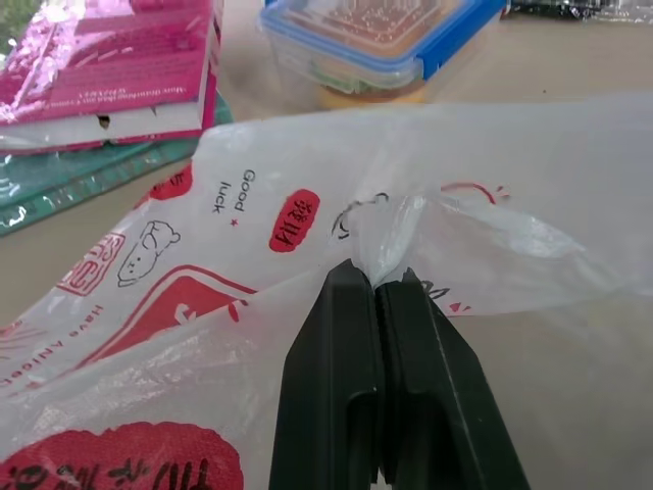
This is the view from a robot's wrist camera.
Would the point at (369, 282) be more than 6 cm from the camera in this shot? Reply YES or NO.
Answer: YES.
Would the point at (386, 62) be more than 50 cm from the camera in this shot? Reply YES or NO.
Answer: NO.
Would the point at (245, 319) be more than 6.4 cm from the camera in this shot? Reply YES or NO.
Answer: YES.
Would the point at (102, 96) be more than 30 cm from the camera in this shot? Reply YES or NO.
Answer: NO.
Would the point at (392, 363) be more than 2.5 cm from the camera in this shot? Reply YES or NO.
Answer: YES.
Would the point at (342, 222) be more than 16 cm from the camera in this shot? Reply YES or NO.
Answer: NO.
